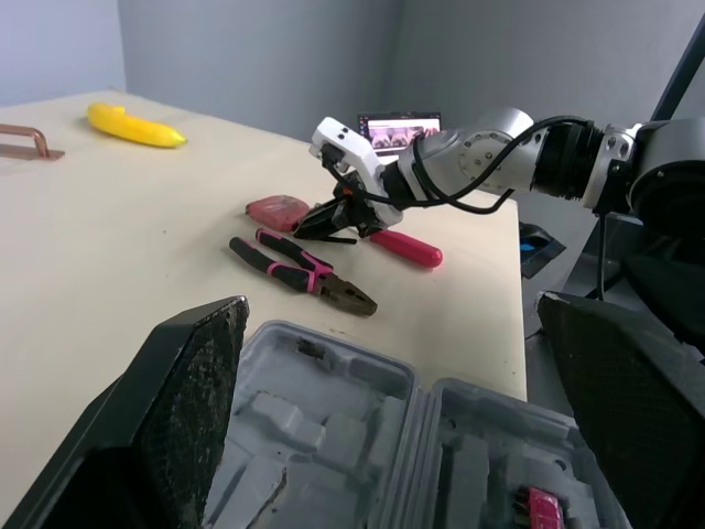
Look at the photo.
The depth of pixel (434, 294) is 40.8 centimetres.
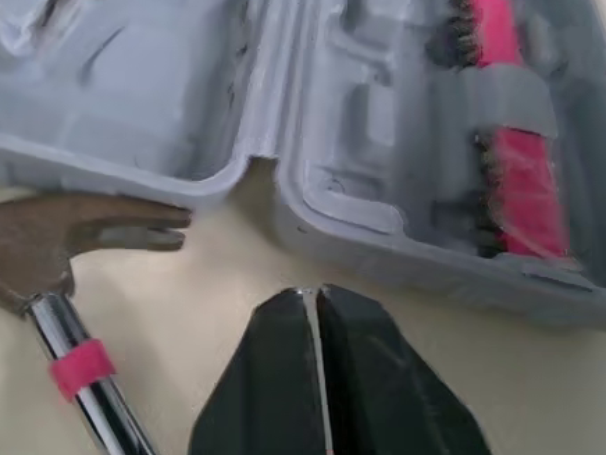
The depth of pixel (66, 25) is 16.0 centimetres.
